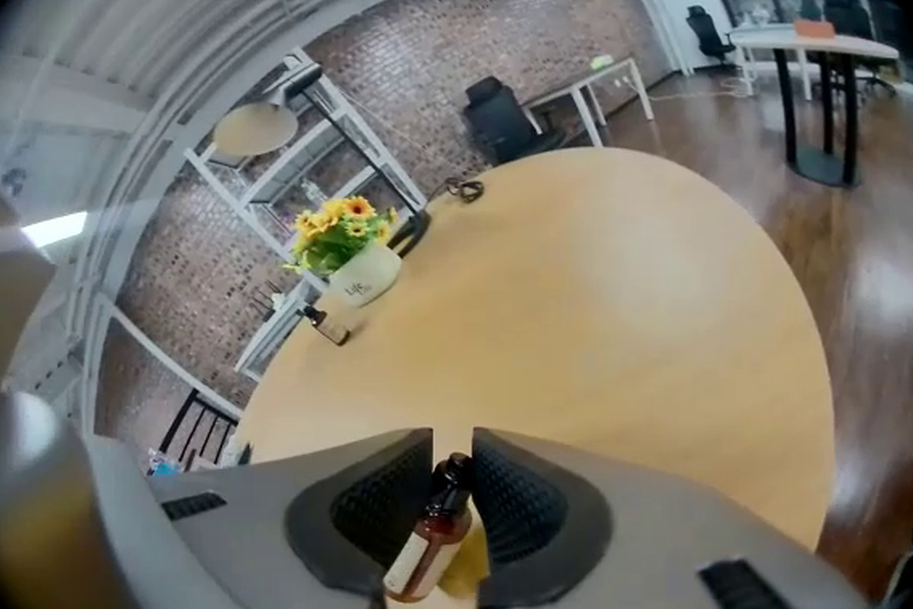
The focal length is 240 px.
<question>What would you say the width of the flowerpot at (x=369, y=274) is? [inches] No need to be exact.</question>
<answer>3 inches</answer>
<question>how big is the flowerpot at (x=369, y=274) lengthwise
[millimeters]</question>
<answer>122 millimeters</answer>
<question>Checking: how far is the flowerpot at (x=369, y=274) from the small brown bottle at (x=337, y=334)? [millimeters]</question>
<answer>111 millimeters</answer>
